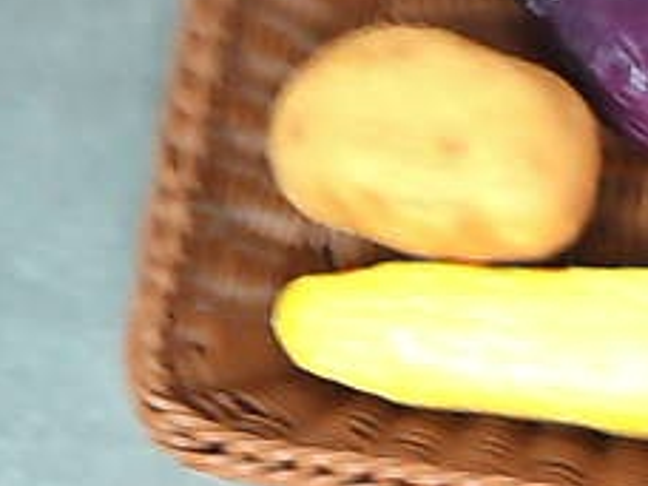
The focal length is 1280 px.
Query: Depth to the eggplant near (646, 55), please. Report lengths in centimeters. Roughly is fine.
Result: 32
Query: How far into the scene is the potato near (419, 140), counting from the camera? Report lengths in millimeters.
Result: 315
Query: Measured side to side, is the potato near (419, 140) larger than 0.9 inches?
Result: Yep.
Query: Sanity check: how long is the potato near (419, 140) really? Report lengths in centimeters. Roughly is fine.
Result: 9
